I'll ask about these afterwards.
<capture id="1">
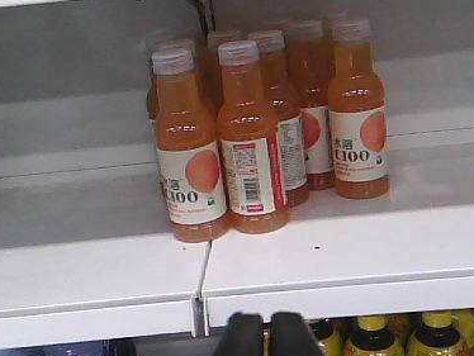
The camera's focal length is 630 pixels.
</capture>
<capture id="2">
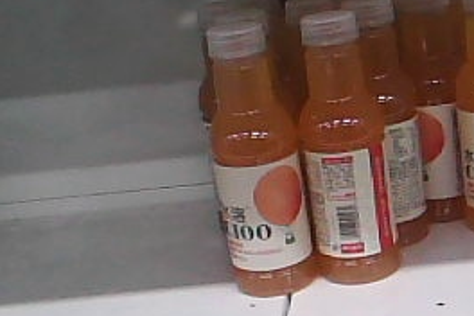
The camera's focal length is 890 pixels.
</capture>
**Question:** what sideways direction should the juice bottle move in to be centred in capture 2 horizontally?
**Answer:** left

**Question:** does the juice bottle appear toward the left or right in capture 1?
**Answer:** right

